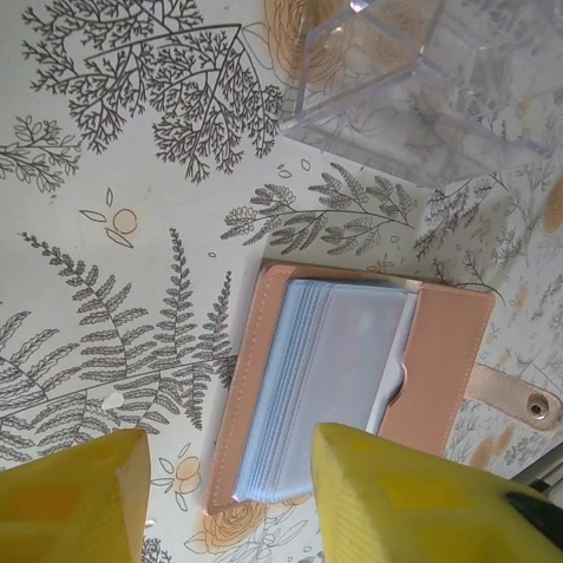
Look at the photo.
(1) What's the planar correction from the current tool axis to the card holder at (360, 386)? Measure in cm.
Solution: The sideways and vertical offset from the gripper's axis to the card holder at (360, 386) is 5.9 cm right and 5.9 cm down.
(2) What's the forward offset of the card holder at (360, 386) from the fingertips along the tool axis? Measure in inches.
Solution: The forward distance from the fingertips along the gripper's pointing direction to the card holder at (360, 386) is 3.6 in.
